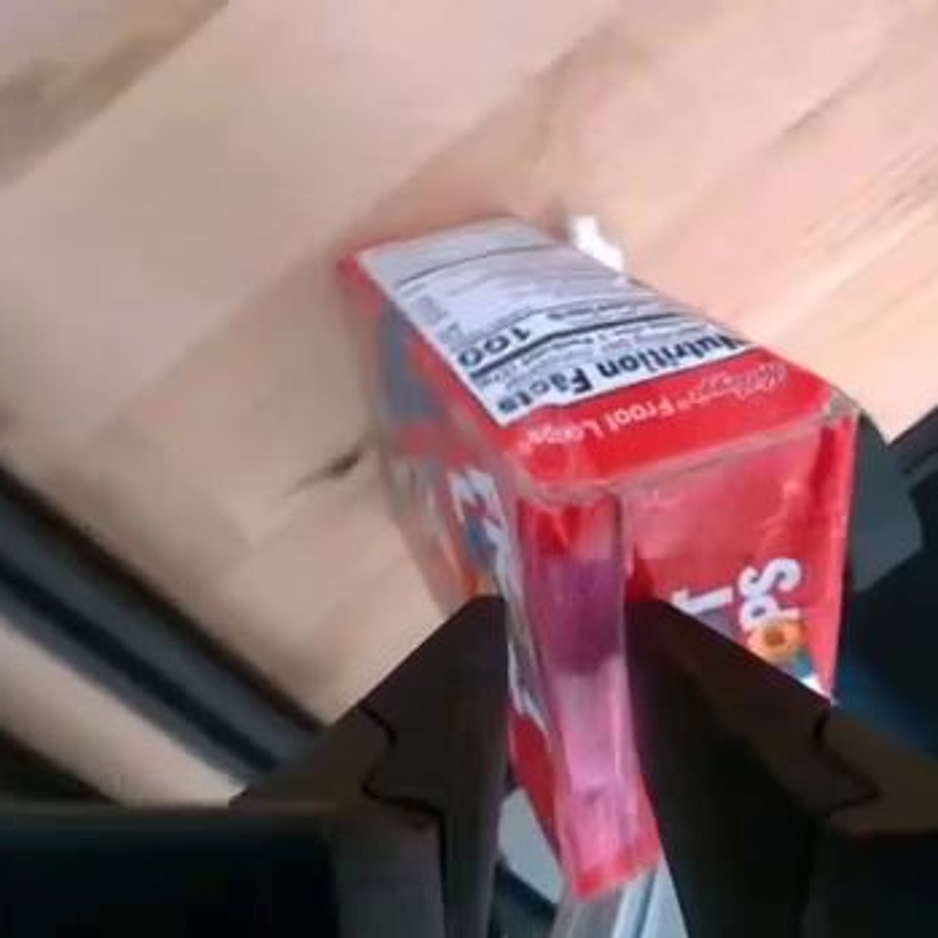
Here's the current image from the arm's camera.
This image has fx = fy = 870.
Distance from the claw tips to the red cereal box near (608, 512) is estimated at 21 millimetres.
